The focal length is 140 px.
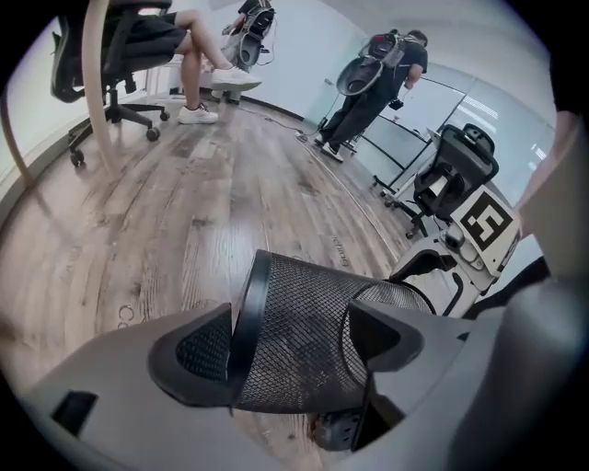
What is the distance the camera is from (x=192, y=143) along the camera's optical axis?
51.1 centimetres

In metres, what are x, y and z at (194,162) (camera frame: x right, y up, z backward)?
(-0.380, 0.289, -0.443)

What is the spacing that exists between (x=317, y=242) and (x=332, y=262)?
8.7 cm

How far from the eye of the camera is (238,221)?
381 mm

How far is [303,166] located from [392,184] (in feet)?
4.599

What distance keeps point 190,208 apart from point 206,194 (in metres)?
0.074

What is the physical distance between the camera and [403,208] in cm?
122.0

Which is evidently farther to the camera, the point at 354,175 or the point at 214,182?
the point at 354,175

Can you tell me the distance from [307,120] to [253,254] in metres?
3.391

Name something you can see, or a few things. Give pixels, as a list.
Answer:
- basket [294, 295]
- seated person [198, 56]

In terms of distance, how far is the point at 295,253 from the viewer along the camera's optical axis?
0.403m

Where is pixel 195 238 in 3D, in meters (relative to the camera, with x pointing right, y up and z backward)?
(-0.229, -0.007, -0.294)

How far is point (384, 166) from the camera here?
1812mm

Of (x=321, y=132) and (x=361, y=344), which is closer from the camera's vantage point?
(x=361, y=344)

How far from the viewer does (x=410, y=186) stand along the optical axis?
4.003 ft

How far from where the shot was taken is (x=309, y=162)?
945 millimetres

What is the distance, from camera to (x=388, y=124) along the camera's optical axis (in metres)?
1.498

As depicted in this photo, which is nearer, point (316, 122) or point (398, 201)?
point (398, 201)
